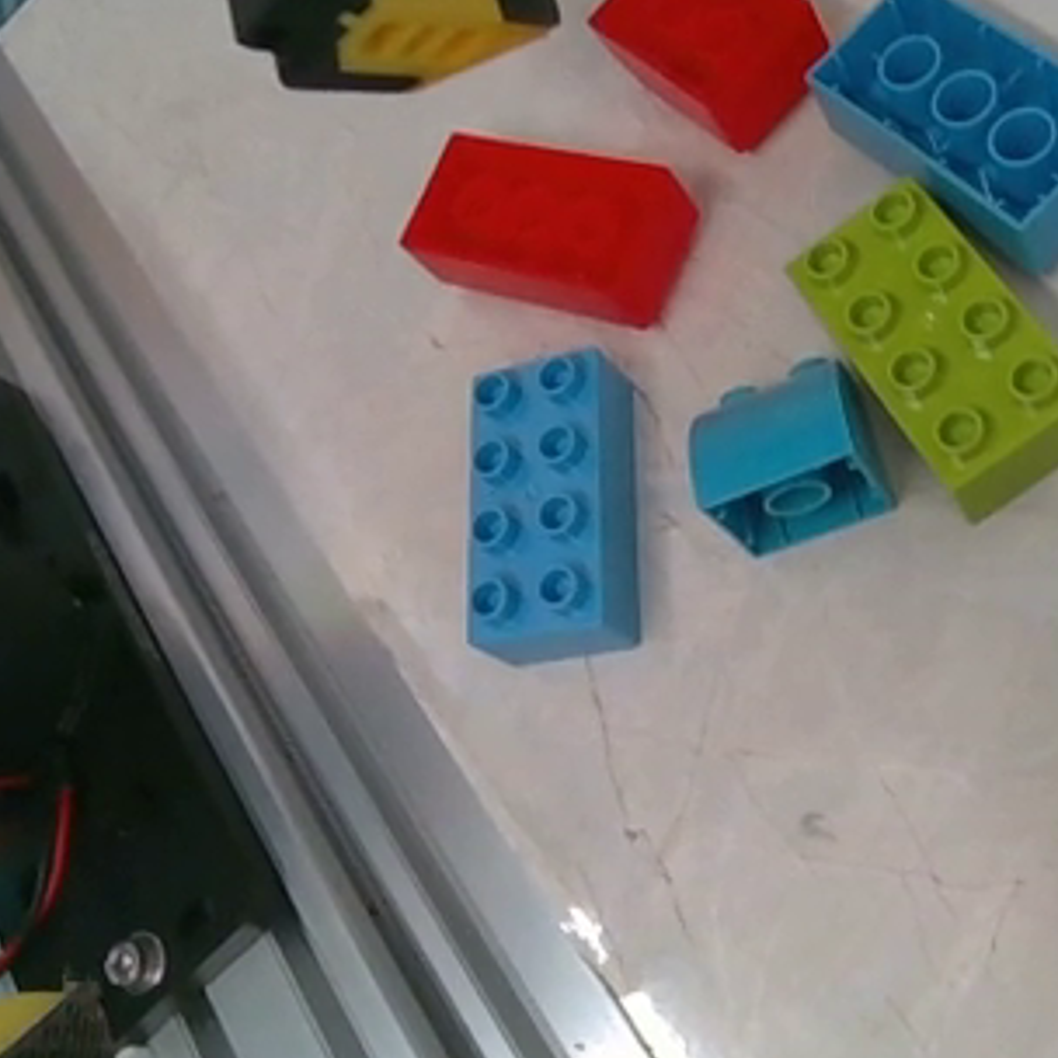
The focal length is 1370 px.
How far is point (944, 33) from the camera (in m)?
0.28
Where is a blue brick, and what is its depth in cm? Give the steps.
Location: (555, 419)
Edges: (553, 356), (553, 659)
Apparent span = 659 - 356 = 303 px
True span ~ 6.6 cm
Depth = focal length * true span / apparent span = 1370 * 6.6 / 303 = 29.8 cm
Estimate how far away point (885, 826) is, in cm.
25.6
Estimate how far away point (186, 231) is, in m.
0.40
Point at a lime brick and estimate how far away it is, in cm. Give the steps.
Location: (972, 381)
Edges: (852, 221), (1045, 472)
Apparent span = sqrt((1045 - 852)**2 + (472 - 221)**2) = 317 px
True span ~ 6.4 cm
Depth = focal length * true span / apparent span = 1370 * 6.4 / 317 = 27.7 cm
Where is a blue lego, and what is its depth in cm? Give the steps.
Location: (1011, 137)
Edges: (927, 187), (1035, 46)
Apparent span = sqrt((1035 - 927)**2 + (187 - 46)**2) = 178 px
True span ~ 3.4 cm
Depth = focal length * true span / apparent span = 1370 * 3.4 / 178 = 26.2 cm
